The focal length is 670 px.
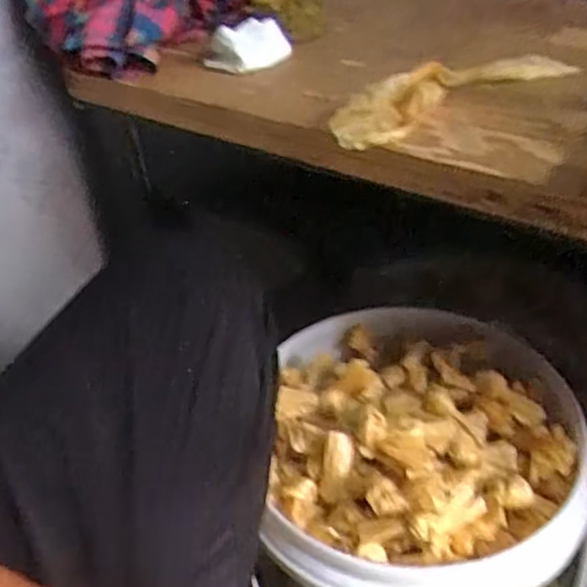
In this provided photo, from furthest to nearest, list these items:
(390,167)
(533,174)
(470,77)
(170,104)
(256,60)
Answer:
(256,60) > (170,104) > (470,77) > (390,167) > (533,174)

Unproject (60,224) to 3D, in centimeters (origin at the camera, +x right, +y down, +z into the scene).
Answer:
(-24.1, -7.1, 69.2)

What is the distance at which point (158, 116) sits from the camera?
1.877 ft

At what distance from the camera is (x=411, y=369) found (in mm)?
553

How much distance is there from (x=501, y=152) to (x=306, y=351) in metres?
0.264

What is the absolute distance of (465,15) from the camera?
671mm

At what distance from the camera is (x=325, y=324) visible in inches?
23.96

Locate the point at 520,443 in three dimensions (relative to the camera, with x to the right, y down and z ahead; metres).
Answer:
(0.167, 0.111, 0.492)

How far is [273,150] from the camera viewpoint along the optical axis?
51.1cm

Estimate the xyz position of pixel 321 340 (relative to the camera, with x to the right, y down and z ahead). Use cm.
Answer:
(2.6, 4.3, 61.3)

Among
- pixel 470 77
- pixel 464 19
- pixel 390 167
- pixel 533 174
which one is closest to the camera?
pixel 533 174

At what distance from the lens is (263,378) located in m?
0.425

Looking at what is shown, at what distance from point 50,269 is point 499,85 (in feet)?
1.544

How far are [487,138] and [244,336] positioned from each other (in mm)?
208

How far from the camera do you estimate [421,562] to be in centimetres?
42.0

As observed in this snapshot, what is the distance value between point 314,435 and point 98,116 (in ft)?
1.193

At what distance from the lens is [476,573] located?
0.417 meters

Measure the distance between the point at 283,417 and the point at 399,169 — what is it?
8.42 inches

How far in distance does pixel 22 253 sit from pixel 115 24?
0.256m

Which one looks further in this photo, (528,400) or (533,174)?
(528,400)

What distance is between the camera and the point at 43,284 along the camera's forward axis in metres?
0.693

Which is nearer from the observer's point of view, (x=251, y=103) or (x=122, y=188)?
(x=251, y=103)
